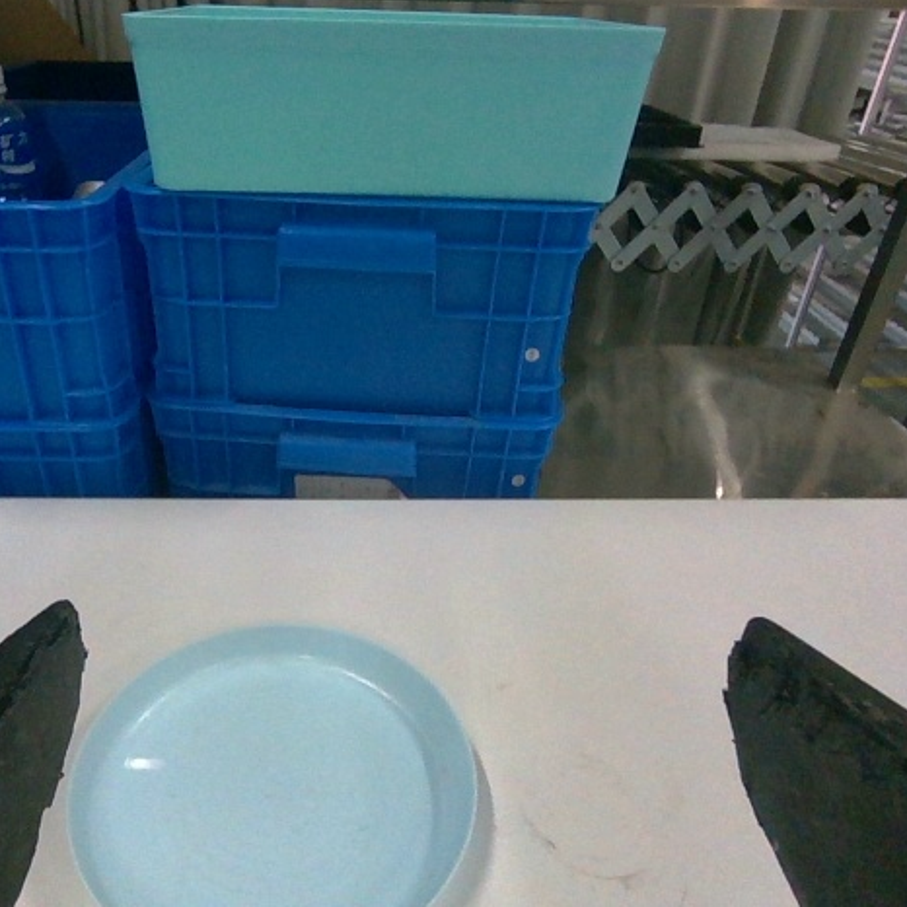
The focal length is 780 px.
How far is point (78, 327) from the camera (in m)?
0.519
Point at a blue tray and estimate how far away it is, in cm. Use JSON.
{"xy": [275, 771], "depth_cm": 37.1}
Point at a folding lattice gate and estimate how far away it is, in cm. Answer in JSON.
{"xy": [732, 215], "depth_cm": 137.0}
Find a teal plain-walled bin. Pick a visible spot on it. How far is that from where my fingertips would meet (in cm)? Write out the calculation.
Where the fingertips would meet: at (407, 633), depth ≈ 10.1 cm
Teal plain-walled bin: at (392, 100), depth ≈ 46.3 cm
Ahead = object depth − fingertip depth = 46.3 − 10.1 = 36.2 cm
Right of the fingertips ≈ 2.3 cm
Down from the fingertips ≈ -23.6 cm
Straight-line distance = √(ahead² + right² + down²) = √(36.2² + 2.3² + (-23.6)²) = 43.3 cm
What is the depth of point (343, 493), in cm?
61.3
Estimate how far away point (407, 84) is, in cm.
45.8
